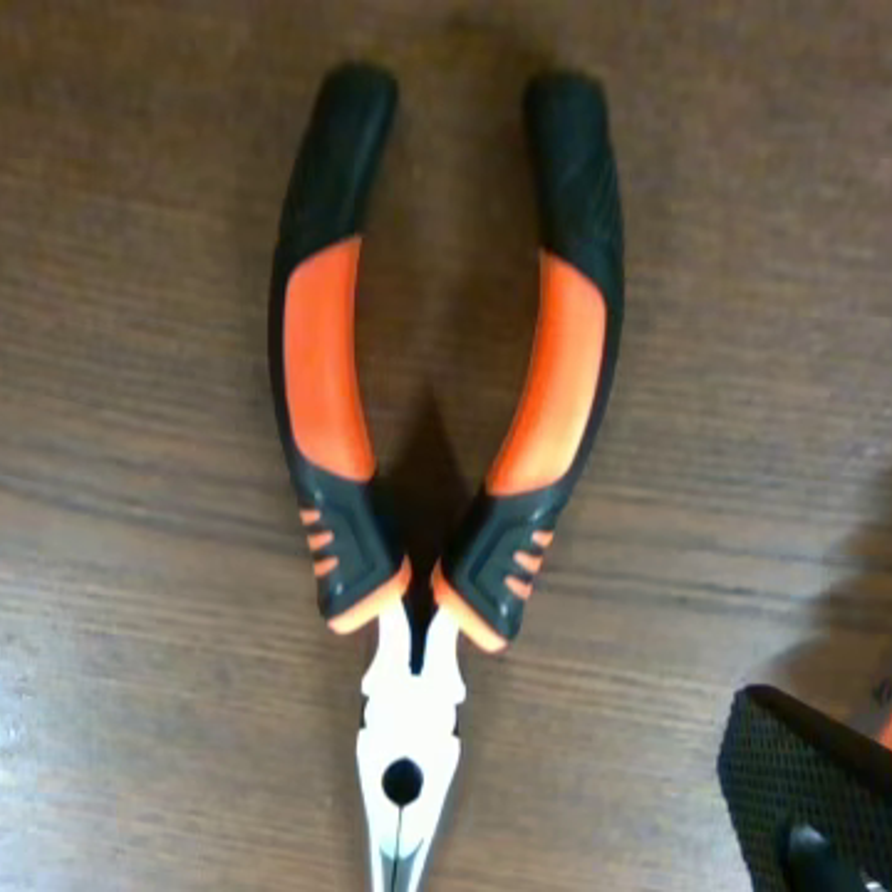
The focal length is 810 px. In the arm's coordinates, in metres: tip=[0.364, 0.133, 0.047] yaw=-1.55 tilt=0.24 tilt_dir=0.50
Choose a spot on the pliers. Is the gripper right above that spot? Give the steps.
Pliers: pixel (367, 581)
Spot straight below the gripper: (377, 594)
Error right in the image ≈ -0.002 m
Error up in the image ≈ 0.002 m
Image right, in the arm's axes = (cos(yaw), sin(yaw)) = (cos(-1.55), sin(-1.55)) = (0.021, -1.000)
Image up, in the arm's axes = (-sin(yaw), cos(yaw)) = (1.000, 0.021)
Move = error right · image right + error up · image up = -0.002 · (0.021, -1.000) + 0.002 · (1.000, 0.021) = (0.002, 0.002) m
Goal = tip + move = (0.364, 0.133) + (0.002, 0.002) = (0.366, 0.135) m
Length of the move = √(0.002² + 0.002²) = 0.003 m
Lined up (within 0.02 m)? 0.003 < 0.02, so yes
